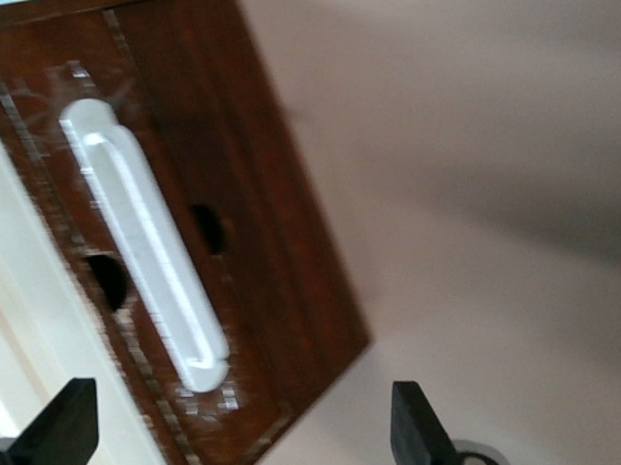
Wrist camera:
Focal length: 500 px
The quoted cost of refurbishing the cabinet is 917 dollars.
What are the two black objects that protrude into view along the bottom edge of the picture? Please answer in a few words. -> The gripper's fingers
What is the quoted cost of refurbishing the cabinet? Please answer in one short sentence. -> The quoted cost is 917 dollars.
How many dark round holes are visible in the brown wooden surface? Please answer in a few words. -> Two holes
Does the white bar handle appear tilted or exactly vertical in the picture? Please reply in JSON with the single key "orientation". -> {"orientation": "tilted"}
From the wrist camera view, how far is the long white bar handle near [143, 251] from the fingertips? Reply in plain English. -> About 0.167 metres straight-line.
